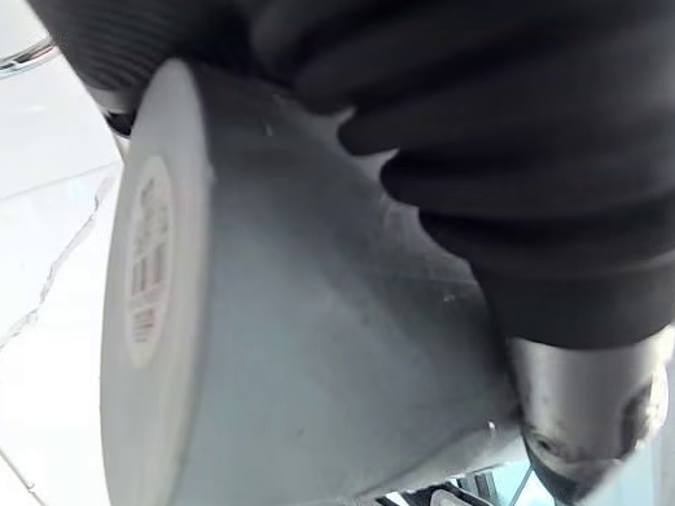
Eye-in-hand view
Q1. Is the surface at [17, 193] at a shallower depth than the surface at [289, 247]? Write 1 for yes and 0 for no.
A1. 0

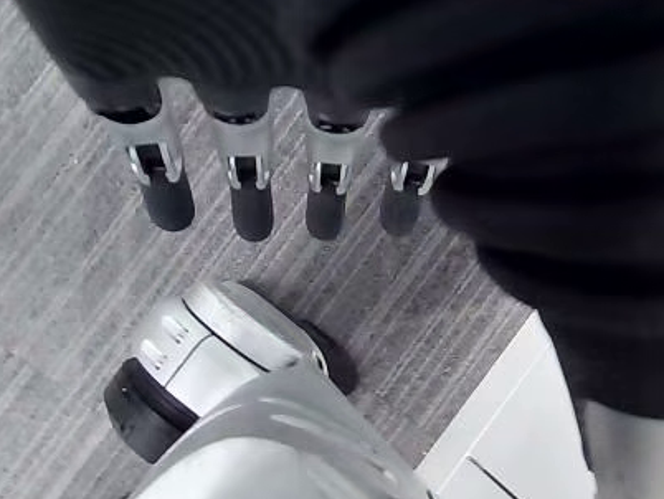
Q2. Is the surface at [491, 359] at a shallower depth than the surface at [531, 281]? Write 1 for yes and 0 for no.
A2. 0

